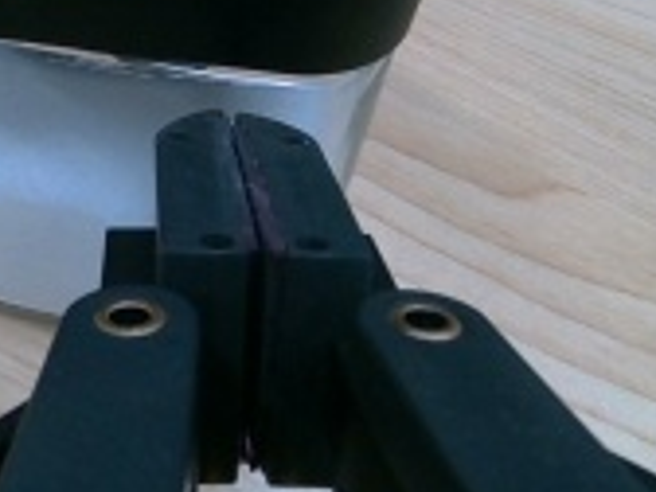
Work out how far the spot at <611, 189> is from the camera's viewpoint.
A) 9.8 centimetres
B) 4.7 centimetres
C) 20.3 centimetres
C)
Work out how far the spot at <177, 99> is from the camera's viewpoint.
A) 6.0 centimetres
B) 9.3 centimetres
B)
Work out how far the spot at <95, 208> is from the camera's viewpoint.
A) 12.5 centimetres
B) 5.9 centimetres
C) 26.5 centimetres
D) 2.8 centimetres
A)
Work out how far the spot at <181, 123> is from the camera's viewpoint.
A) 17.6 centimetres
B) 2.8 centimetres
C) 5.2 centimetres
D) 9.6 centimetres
D)
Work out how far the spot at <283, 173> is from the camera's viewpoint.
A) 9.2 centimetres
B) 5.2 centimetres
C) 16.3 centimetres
A)
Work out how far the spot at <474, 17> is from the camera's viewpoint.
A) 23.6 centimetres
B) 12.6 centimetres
A)
